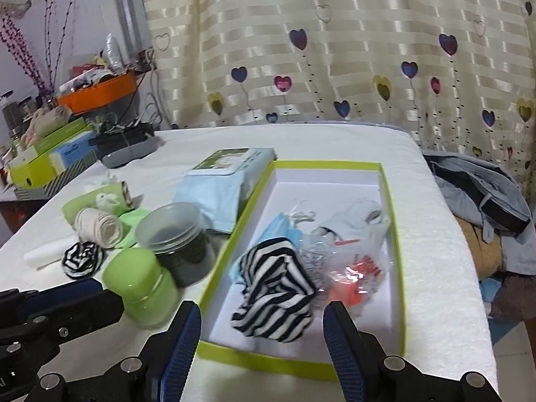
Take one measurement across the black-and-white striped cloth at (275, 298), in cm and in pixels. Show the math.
Actual size ≈ 7.8 cm
Edge pixels: (270, 340), (283, 237)
Size in pixels = √((283 − 270)² + (340 − 237)²) = 104 px
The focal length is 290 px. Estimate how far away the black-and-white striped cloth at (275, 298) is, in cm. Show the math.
Distance from the camera = focal length × actual size / size in pixels = 290 × 7.8 / 104 = 21.8 cm
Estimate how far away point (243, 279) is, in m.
0.235
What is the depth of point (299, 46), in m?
0.668
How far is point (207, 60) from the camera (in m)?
0.701
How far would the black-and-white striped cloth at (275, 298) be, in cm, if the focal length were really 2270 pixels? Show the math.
Distance from the camera = focal length × actual size / size in pixels = 2270 × 7.8 / 104 = 170.2 cm
